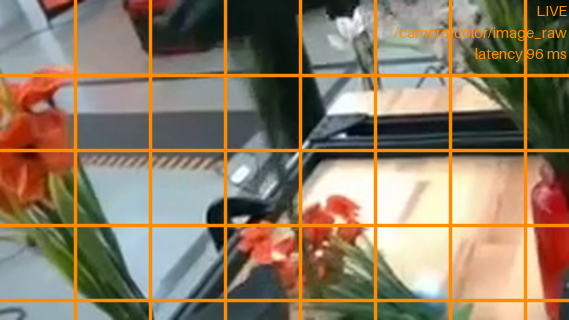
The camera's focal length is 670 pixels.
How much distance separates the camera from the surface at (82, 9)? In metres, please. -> 5.74
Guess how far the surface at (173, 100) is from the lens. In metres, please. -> 3.58
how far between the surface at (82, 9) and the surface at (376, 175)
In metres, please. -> 5.41
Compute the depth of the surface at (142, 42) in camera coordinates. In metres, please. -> 4.38
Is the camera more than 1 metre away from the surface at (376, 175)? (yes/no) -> No.
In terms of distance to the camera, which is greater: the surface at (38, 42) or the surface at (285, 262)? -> surface at (38, 42)
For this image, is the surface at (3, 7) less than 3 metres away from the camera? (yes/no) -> No.
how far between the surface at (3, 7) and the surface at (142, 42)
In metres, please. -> 1.88
